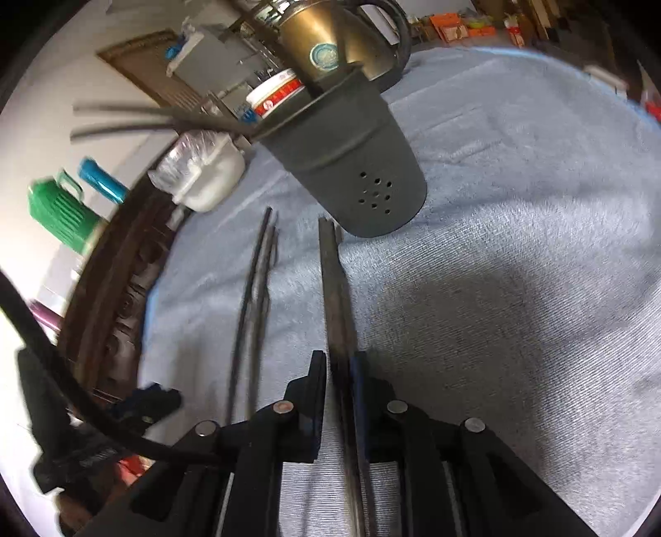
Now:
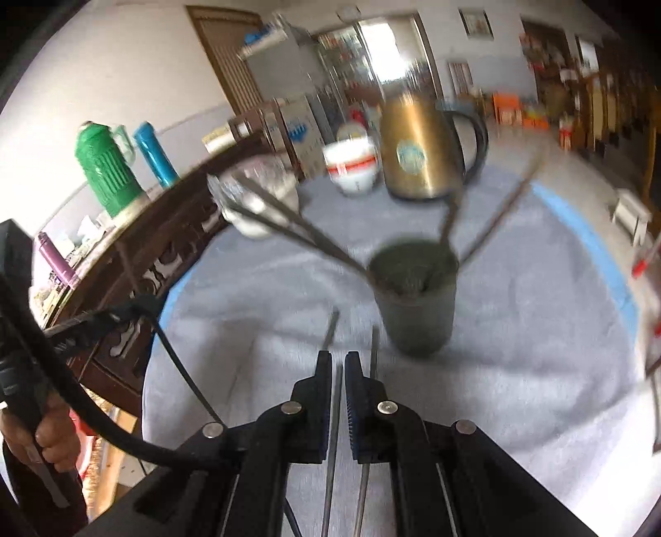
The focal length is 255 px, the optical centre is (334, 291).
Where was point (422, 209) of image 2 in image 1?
hidden
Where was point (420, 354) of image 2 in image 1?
[387, 223]
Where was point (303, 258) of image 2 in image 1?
[248, 202]
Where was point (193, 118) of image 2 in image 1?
[144, 144]
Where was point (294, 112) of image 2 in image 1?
[238, 98]
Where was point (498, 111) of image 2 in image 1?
[440, 31]
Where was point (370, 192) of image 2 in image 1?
hidden
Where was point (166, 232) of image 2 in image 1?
[130, 242]
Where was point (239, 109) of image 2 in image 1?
hidden
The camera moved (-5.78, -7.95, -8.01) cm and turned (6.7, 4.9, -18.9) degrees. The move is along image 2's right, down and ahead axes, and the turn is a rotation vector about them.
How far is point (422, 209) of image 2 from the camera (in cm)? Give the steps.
Same point in image 1: hidden, so can't triangulate
Depth ~ 43.5 cm
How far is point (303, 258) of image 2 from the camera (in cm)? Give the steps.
Same point in image 1: (248, 202)
Lens distortion: too large to triangulate
Depth ~ 44.0 cm
